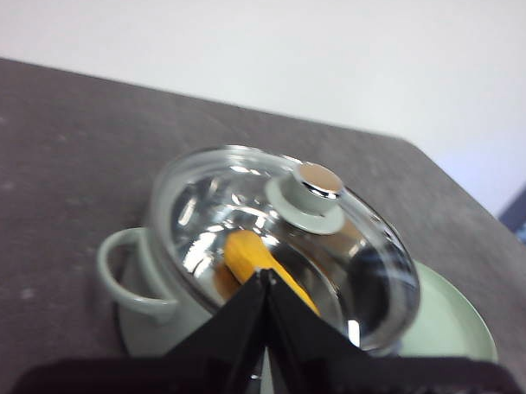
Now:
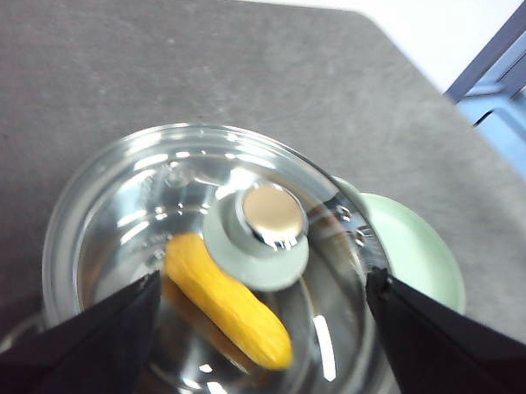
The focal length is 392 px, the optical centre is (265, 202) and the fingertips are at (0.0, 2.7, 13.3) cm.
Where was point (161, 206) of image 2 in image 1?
[227, 219]
